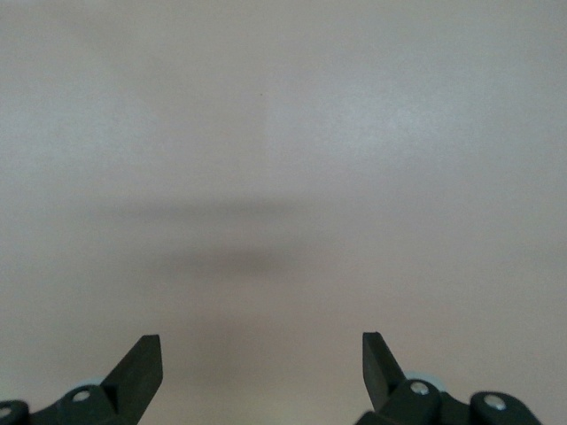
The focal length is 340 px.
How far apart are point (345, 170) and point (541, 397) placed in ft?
1.68

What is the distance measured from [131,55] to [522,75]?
612mm

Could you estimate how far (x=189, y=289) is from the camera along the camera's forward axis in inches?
24.12

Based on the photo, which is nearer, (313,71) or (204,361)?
(313,71)

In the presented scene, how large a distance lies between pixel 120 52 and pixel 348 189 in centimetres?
43.8

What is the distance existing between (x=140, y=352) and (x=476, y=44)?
1.940 feet

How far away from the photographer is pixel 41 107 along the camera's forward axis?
59.0cm

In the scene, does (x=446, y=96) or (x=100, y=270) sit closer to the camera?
(x=446, y=96)

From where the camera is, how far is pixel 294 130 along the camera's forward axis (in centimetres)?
55.2

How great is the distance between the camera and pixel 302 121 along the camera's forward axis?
0.55 meters

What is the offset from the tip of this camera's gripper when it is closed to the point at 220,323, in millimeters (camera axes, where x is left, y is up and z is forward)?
(107, -138, 453)

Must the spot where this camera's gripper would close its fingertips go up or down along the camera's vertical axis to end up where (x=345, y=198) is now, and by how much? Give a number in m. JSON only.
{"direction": "up", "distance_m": 0.084}

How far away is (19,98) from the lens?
23.29 inches

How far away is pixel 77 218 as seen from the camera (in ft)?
2.02

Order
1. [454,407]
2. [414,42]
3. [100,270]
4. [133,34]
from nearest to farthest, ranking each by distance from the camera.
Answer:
[454,407], [414,42], [133,34], [100,270]

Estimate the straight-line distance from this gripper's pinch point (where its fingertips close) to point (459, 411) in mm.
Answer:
89

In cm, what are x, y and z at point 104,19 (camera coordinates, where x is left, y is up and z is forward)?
(29.8, 31.8, 55.6)

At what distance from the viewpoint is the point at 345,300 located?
1.926 ft

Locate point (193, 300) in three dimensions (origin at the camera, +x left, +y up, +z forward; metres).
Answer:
(0.166, -0.156, 0.615)

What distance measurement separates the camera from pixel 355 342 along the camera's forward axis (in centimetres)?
59.7

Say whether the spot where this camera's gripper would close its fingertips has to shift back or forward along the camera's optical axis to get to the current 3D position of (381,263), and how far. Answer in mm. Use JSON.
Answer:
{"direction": "forward", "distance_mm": 407}

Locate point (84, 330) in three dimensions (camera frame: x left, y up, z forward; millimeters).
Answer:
(384, -223, 648)

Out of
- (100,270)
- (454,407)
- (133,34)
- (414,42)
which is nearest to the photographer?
(454,407)

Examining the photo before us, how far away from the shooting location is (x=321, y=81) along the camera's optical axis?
53.7 cm

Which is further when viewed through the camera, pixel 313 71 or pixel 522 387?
pixel 522 387

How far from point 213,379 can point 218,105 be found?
492 mm

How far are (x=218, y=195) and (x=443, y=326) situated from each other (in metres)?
0.44
